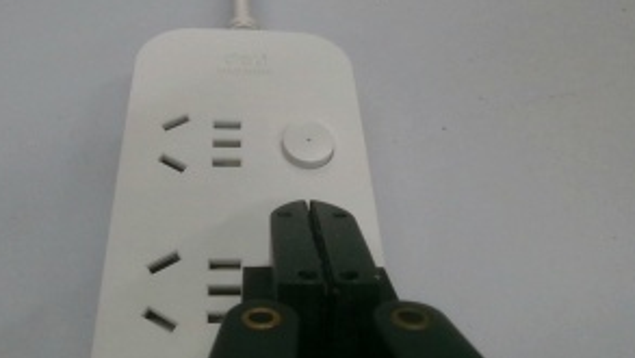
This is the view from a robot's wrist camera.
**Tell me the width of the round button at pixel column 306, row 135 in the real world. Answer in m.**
Somewhere near 0.014 metres.

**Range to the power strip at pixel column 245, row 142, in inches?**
It's 5.1 inches away.

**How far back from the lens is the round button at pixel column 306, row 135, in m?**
Its depth is about 0.129 metres.

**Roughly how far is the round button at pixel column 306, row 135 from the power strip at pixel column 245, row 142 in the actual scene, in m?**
About 0.017 metres.

